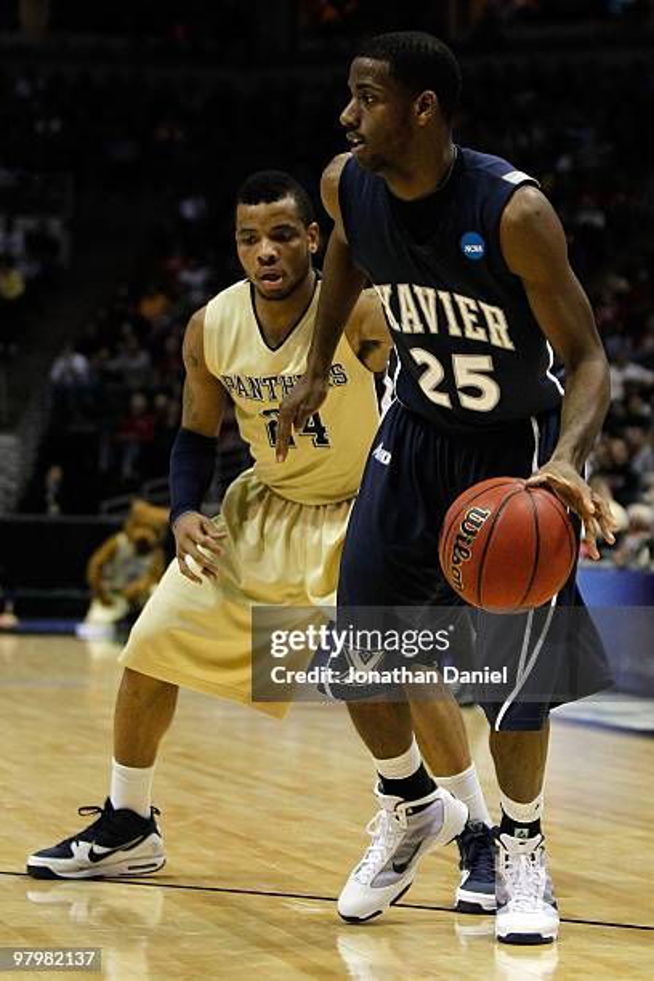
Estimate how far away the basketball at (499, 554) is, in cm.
643.7
